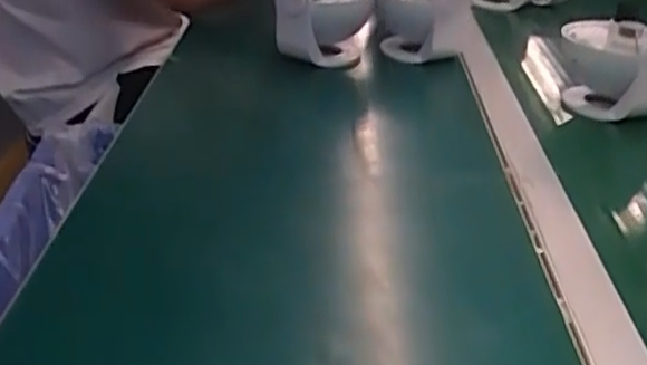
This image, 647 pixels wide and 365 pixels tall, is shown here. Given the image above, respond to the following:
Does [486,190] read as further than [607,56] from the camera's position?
No

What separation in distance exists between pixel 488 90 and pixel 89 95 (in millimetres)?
611

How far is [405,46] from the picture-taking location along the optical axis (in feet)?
3.04

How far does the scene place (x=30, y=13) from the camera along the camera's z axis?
1245mm

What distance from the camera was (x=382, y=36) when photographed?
3.025ft

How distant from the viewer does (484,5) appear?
1.06 metres

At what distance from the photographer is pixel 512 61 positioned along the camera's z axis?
1149mm

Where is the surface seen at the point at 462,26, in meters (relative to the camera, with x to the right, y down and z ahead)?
(0.151, -0.169, 0.847)

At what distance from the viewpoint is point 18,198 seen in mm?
933

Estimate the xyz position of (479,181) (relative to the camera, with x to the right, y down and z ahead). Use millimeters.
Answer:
(128, -1, 635)

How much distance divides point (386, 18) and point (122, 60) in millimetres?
521

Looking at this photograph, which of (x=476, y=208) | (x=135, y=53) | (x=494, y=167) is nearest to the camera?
(x=476, y=208)

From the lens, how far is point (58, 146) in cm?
108.2

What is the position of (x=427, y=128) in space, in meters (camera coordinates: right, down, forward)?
(0.102, -0.052, 0.761)

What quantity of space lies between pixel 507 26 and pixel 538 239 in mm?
592

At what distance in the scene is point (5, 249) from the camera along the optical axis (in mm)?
859

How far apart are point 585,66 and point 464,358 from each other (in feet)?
1.25

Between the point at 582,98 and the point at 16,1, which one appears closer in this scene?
the point at 582,98

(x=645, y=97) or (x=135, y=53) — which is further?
(x=135, y=53)

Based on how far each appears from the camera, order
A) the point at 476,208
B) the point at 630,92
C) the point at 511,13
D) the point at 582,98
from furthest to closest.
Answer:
the point at 511,13 → the point at 582,98 → the point at 630,92 → the point at 476,208

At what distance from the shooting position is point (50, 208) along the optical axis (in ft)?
3.19

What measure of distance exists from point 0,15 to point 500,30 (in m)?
0.81

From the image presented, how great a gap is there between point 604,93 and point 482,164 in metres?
0.23
